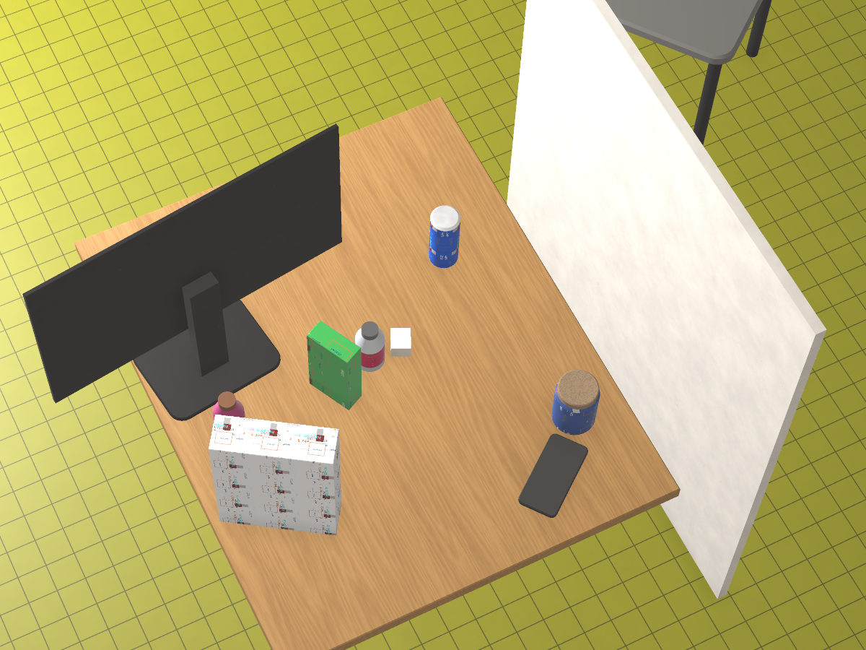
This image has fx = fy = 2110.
Kindly provide the distance between the phone @ (553,475) and the box @ (276,474). Round it. Use a full sentence. -> The actual distance between the phone @ (553,475) and the box @ (276,474) is close to 0.5m.
Measure how far the jar @ (575,402) and the bottle @ (371,346) are from each other. Round it. Use a full sentence. -> The bottle @ (371,346) lies at a distance from the jar @ (575,402) of about 0.4m.
Say whether the surface at (457,600) is located less than 9.3m from the camera that shot this. Yes or no? -> yes
The bottle @ (371,346) — depth? Round it. Use a full sentence. -> From the lens, the bottle @ (371,346) is about 3.6m away.
